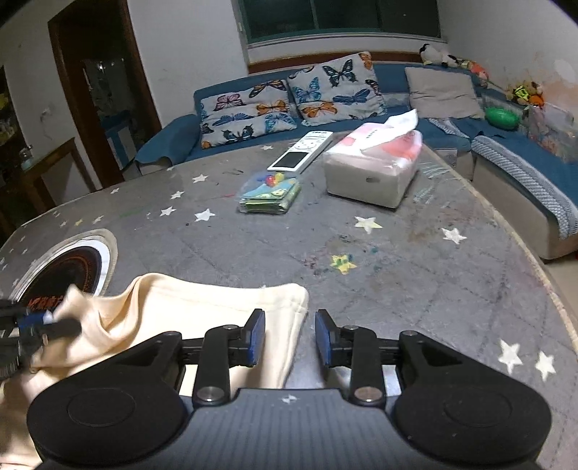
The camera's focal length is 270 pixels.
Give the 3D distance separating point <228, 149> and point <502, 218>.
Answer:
1.43 m.
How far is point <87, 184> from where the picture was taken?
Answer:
2.05 m.
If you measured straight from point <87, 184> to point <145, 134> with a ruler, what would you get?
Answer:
1.36 m.
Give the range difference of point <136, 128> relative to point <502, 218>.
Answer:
2.74 m.
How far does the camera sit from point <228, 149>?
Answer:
1.42 m.
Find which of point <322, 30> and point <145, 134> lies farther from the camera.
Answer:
Point <145, 134>.
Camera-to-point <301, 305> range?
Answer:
0.18 m.
